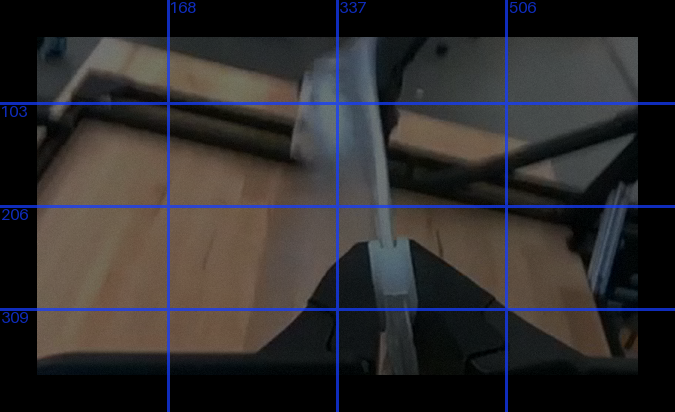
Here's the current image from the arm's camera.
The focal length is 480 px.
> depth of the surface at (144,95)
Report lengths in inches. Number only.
26.4
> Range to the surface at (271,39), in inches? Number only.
85.0
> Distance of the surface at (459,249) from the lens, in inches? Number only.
25.6
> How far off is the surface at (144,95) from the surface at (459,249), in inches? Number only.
19.2
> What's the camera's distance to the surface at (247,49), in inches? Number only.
81.5
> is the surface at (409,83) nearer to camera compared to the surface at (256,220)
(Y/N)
N
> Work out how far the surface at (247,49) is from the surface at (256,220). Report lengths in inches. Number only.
65.2
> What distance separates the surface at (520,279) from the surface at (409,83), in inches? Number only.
67.1
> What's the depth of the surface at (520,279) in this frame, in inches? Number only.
25.3
